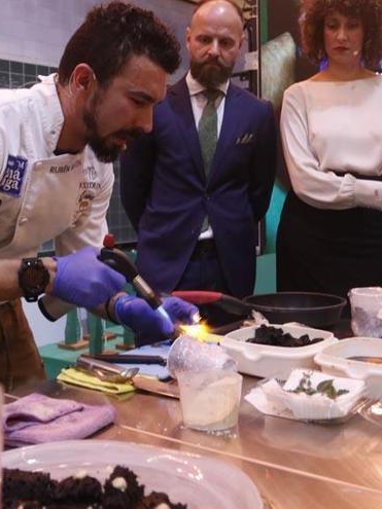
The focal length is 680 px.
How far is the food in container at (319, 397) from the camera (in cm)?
114.4
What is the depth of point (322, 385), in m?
1.16
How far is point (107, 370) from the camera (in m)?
1.37
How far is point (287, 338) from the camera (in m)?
1.42
